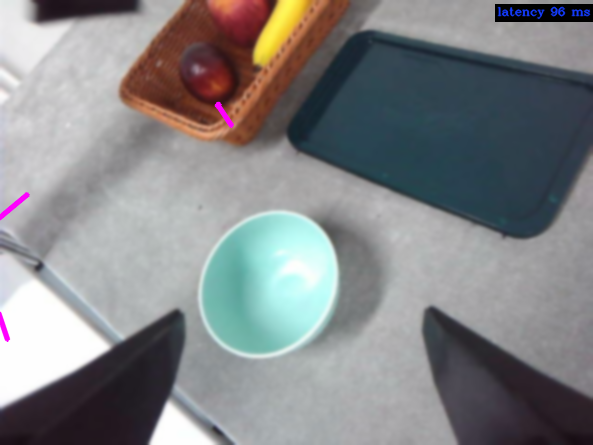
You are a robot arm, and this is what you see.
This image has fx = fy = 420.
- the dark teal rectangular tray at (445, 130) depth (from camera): 388 millimeters
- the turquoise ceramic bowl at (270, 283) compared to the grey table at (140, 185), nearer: the turquoise ceramic bowl
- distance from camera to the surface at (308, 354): 350 millimeters
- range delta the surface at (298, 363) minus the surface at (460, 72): -59 millimeters
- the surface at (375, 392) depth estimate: 319 millimeters
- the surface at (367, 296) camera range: 353 millimeters
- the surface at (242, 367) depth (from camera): 365 millimeters
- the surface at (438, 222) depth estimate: 357 millimeters
